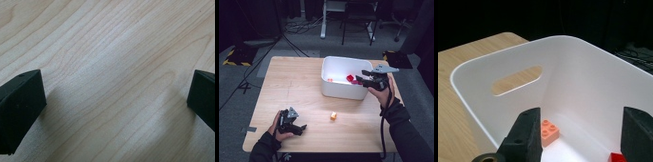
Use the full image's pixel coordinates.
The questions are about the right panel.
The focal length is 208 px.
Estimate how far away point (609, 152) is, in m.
0.32
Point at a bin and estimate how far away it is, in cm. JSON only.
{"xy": [507, 61], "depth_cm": 25.7}
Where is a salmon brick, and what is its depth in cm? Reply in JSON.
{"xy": [550, 133], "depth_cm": 31.8}
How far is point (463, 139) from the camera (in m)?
0.33
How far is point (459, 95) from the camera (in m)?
0.18
